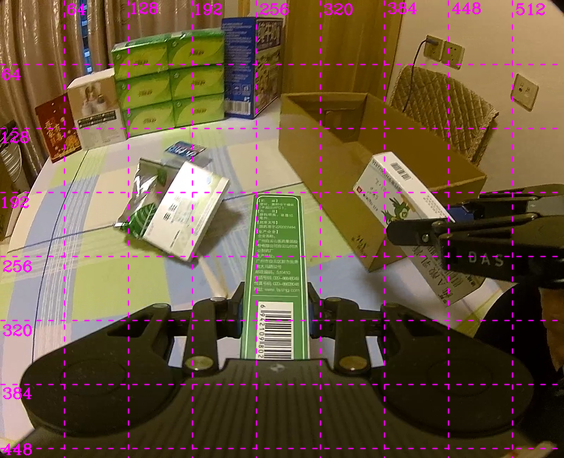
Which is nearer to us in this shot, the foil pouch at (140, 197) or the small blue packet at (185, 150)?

The foil pouch

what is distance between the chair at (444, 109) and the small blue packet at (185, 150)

787 millimetres

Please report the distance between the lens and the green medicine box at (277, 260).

123 millimetres

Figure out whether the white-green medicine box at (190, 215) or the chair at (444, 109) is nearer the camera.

The white-green medicine box

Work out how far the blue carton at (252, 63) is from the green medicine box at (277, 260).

578 millimetres

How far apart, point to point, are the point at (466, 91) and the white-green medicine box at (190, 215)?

842 millimetres

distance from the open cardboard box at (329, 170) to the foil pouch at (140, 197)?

281 millimetres

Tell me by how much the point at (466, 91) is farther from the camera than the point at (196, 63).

81 millimetres

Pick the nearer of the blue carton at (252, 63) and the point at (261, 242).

The point at (261, 242)

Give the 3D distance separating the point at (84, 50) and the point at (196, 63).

1056 millimetres

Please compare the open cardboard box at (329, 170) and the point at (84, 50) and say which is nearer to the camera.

The open cardboard box at (329, 170)

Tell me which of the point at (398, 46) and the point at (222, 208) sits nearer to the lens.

The point at (222, 208)

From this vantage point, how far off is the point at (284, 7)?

587 millimetres

